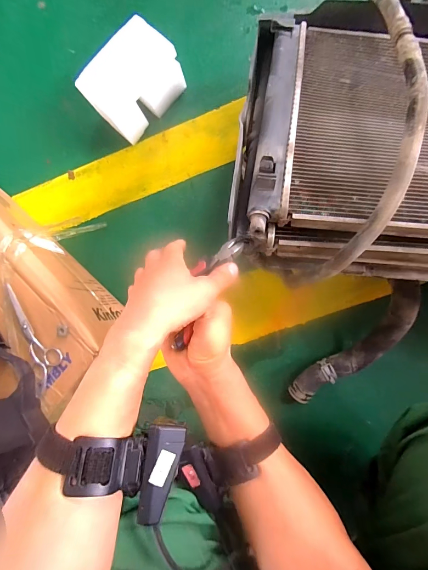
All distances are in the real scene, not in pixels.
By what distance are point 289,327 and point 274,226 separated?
0.890ft

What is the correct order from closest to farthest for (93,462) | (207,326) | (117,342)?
(93,462) < (117,342) < (207,326)

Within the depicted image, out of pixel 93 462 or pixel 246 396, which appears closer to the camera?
pixel 93 462

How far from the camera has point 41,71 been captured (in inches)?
27.25

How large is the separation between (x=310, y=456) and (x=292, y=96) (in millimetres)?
578

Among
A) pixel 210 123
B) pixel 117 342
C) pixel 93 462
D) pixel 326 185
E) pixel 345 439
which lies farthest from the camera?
pixel 210 123

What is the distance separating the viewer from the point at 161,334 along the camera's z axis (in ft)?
0.844

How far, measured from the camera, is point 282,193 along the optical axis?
351mm

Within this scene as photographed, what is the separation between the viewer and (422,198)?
346 mm

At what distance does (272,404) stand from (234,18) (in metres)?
0.780

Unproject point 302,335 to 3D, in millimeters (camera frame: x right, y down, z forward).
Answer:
(168, 96, 578)

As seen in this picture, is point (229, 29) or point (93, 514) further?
point (229, 29)

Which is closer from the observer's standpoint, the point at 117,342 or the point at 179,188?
the point at 117,342

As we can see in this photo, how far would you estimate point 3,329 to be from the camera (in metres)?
0.437

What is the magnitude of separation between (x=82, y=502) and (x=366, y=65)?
0.624 meters

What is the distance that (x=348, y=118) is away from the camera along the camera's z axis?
0.412 m

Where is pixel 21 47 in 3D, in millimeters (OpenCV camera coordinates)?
(-441, -545, 700)

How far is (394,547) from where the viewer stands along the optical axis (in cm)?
28.5

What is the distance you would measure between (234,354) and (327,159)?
1.216 ft

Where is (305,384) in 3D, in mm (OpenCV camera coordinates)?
(160, 173, 531)

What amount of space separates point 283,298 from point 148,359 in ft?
1.244

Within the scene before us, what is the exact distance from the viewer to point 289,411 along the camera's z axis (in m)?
0.570

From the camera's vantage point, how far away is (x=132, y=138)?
628 millimetres
